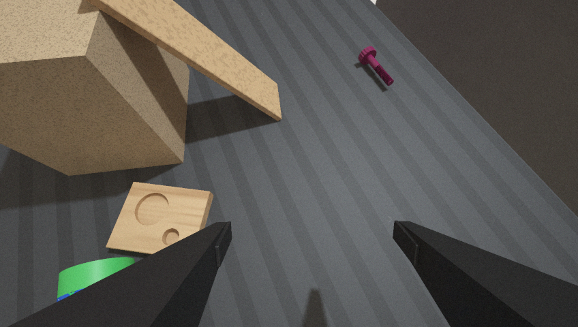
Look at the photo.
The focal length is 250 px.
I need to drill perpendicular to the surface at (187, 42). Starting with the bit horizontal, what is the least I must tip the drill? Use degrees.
Approximately 37°
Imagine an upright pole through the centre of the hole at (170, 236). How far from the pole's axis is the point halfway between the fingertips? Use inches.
Approximately 4.1 inches
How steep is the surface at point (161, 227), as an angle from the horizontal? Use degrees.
Approximately 0°
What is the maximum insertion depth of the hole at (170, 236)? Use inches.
Approximately 0.3 inches
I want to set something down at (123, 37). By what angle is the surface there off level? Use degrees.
Approximately 90°
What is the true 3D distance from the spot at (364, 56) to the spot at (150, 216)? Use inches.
Approximately 10.3 inches
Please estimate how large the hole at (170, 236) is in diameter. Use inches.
Approximately 0.5 inches
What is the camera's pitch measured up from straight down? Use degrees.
Approximately 25°
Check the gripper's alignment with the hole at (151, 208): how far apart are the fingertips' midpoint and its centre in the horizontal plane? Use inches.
Approximately 5.0 inches
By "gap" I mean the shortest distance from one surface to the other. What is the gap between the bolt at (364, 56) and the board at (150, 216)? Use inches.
Approximately 8.1 inches
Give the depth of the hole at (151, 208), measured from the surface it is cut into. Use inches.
Approximately 0.2 inches
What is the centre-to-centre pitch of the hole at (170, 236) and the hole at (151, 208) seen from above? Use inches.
Approximately 1.2 inches
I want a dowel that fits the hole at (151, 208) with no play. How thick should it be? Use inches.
Approximately 1.1 inches
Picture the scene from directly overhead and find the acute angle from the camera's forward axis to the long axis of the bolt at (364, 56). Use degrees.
Approximately 24°
